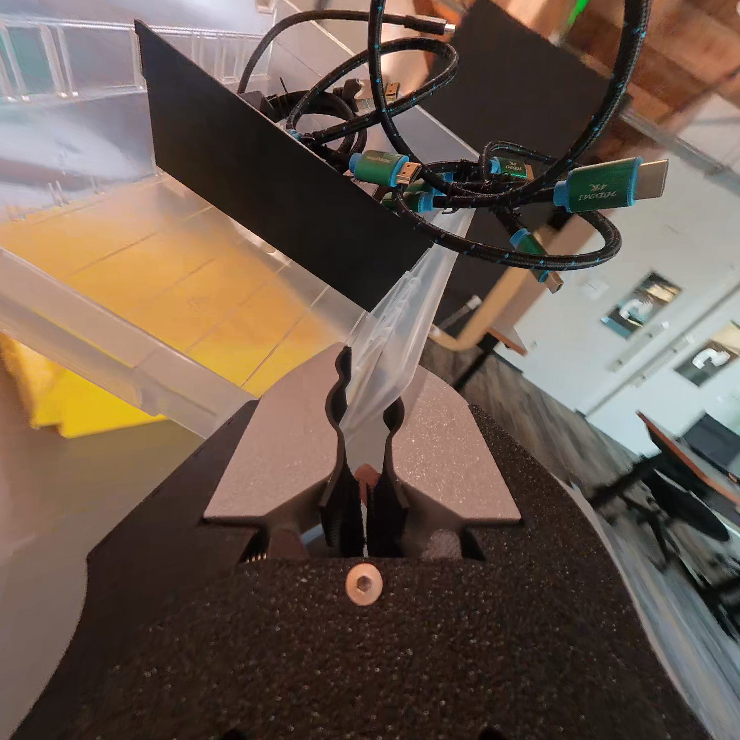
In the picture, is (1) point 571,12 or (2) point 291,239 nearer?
(2) point 291,239

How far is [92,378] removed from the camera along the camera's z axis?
12.2cm

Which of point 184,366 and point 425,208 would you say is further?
point 425,208

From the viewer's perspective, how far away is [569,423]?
404.4 cm

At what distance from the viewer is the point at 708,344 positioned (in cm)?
390.6

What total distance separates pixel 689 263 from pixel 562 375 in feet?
6.166

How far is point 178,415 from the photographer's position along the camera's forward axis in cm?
12.7

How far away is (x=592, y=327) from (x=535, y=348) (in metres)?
0.727

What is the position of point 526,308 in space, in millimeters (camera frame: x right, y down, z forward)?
(2242, -876, 4455)

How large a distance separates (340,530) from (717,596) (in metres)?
3.400

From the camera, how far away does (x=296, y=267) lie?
23.9 centimetres

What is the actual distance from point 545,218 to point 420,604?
0.587 meters

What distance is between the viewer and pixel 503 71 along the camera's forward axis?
0.476m

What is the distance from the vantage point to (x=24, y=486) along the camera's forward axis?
0.734 ft

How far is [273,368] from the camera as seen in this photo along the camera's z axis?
188 millimetres

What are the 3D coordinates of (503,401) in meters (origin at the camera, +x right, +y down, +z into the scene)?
(1.422, 0.337, 3.295)

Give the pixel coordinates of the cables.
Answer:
(520, 180)

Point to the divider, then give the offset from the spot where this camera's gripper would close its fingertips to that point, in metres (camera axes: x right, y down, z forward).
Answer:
[260,188], offset (-0.066, -0.104, 0.047)
